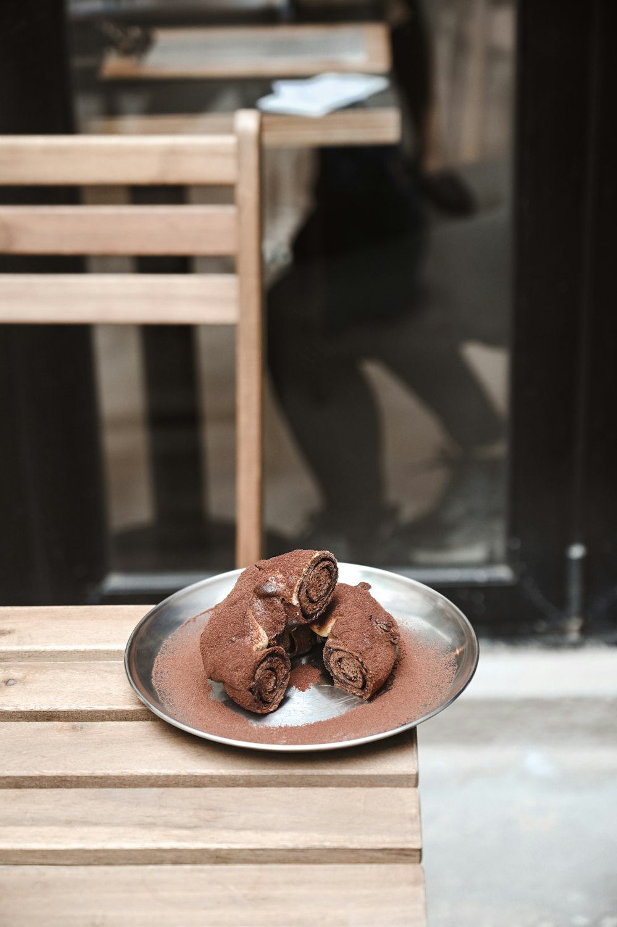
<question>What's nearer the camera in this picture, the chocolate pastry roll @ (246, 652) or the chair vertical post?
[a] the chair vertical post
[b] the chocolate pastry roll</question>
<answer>[b]</answer>
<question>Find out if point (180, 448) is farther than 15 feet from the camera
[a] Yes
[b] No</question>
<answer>[b]</answer>
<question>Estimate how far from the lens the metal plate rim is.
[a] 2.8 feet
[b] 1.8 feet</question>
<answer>[a]</answer>
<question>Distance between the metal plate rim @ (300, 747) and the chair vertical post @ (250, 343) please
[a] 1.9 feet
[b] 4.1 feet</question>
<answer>[a]</answer>
